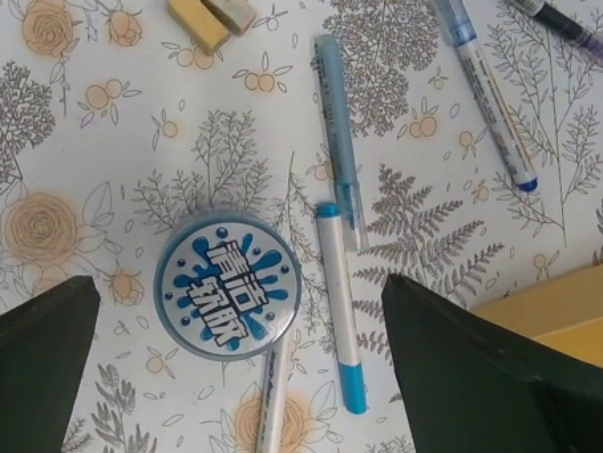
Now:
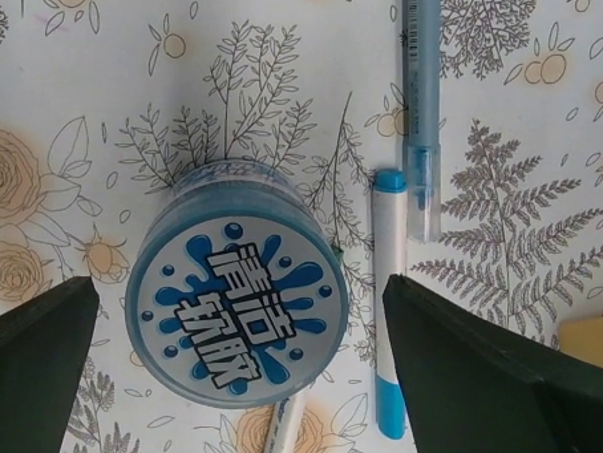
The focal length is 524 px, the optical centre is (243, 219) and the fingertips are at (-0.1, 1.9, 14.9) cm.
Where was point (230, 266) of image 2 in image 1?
[221, 257]
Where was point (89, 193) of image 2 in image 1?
[113, 237]
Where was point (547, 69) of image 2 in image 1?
[424, 127]
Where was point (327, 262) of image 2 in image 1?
[284, 250]
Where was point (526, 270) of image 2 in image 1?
[437, 270]
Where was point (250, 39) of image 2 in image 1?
[221, 121]
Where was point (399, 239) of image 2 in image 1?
[339, 253]
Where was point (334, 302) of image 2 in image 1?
[291, 277]
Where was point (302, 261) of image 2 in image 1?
[267, 249]
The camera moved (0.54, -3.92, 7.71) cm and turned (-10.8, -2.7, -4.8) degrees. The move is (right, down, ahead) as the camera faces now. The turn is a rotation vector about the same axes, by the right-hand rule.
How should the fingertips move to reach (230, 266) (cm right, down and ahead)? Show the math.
Same point in image 1: (221, 257)
Lens distortion: small
Corrected for the turn = (221, 257) rotated by (10.8, 2.7, 4.8) degrees = (247, 157)
Parallax in y = 157 - 266 = -109 px
Pixels from centre = 157 - 219 = -62 px
Depth = (focal length × move down - pixels from centre × move ahead) / parallax = (524 × (-3.92) - (-62) × 7.71) / (-109) = (-2054.08 - (-478.02)) / (-109) = -1576.06 / (-109) = 14.5 cm
Right of the camera = (x - centre x) × depth / focal length = (230 - 243) × 14.5 / 524 = -0.4 cm
Down from the camera = (y - centre y) × depth / focal length = (266 - 219) × 14.5 / 524 = 1.3 cm
Offset = (right, down, depth) - fingertips = (-0.4, 1.3, 14.5) - (-0.1, 1.9, 14.9) = (-0.3, -0.6, -0.4) cm
Between the fingers? yes
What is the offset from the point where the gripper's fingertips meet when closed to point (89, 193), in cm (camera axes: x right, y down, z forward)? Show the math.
Same point in image 1: (113, 237)
Lens distortion: small
Corrected for the turn = (113, 237) rotated by (10.8, 2.7, 4.8) degrees = (141, 128)
Parallax in y = 128 - 193 = -65 px
Pixels from centre = 128 - 219 = -91 px
Depth = (focal length × move down - pixels from centre × move ahead) / parallax = (524 × (-3.92) - (-91) × 7.71) / (-65) = (-2054.08 - (-701.61)) / (-65) = -1352.47 / (-65) = 20.8 cm
Right of the camera = (x - centre x) × depth / focal length = (89 - 243) × 20.8 / 524 = -6.1 cm
Down from the camera = (y - centre y) × depth / focal length = (193 - 219) × 20.8 / 524 = -1.0 cm
Offset = (right, down, depth) - fingertips = (-6.1, -1.0, 20.8) - (-0.1, 1.9, 14.9) = (-6.0, -2.9, 5.9) cm
Between the fingers? no
